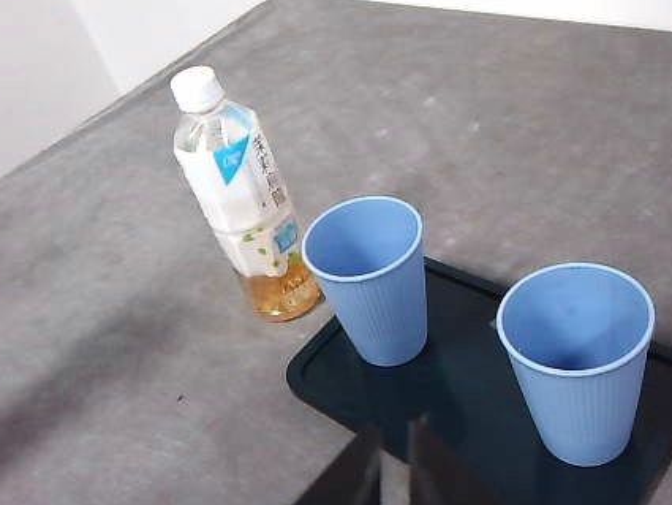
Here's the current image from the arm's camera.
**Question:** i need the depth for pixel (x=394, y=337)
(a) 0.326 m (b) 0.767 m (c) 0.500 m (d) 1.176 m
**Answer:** c

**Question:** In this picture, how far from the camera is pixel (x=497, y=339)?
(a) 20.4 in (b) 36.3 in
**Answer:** a

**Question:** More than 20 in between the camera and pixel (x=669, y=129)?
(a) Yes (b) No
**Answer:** a

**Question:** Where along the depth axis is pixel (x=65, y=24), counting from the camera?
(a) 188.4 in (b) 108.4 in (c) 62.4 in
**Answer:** c

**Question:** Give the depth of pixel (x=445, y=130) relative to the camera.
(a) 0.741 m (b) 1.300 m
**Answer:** a

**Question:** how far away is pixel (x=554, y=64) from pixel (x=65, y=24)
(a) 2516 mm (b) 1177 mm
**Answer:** b

